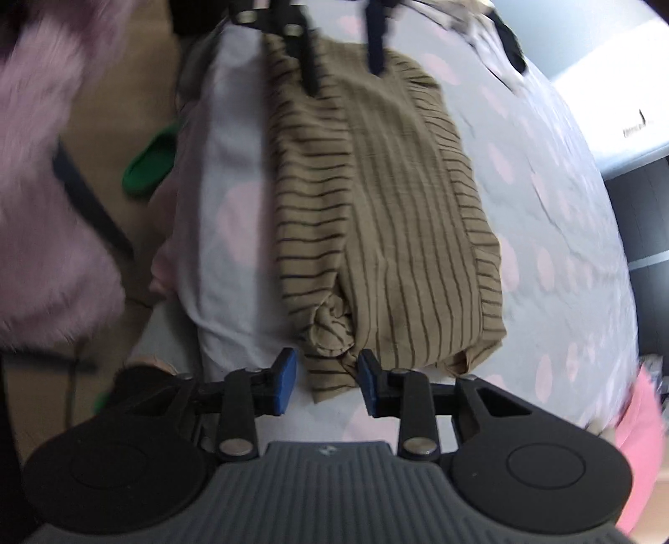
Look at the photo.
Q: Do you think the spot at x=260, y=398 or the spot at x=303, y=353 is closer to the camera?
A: the spot at x=260, y=398
